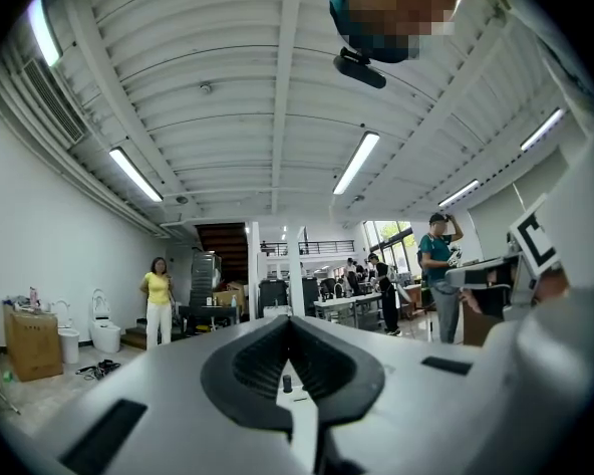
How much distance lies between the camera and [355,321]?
272.9 centimetres

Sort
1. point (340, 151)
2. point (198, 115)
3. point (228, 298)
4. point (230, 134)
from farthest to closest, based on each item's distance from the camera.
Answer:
point (228, 298)
point (340, 151)
point (230, 134)
point (198, 115)

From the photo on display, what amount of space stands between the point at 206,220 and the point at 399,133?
3.96 meters

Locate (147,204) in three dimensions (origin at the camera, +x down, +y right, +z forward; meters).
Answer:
(-0.733, -3.156, 2.350)

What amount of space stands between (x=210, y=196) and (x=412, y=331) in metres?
4.83

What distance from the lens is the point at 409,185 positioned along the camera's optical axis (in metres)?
3.01

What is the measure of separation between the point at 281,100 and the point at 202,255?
3.27 m

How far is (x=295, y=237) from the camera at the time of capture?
3348mm

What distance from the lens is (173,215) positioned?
9.765 feet

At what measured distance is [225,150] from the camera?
181.9 cm

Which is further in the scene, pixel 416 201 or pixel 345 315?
pixel 416 201

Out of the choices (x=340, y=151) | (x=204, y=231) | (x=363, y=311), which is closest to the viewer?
(x=340, y=151)

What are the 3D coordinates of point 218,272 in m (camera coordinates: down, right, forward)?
(0.829, -1.846, 3.236)

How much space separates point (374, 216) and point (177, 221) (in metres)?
5.09

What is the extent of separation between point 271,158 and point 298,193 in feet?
3.52

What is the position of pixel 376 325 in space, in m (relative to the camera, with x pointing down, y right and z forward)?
(2.023, 1.868, 3.007)

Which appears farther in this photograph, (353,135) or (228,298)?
(228,298)

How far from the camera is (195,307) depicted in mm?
2085

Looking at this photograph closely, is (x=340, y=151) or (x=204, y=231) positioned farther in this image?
(x=204, y=231)

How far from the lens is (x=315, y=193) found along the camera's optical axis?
3.11 metres

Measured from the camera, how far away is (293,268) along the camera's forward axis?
3.08 meters

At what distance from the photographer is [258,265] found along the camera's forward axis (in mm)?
4336

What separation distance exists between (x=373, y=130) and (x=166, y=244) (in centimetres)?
567.8
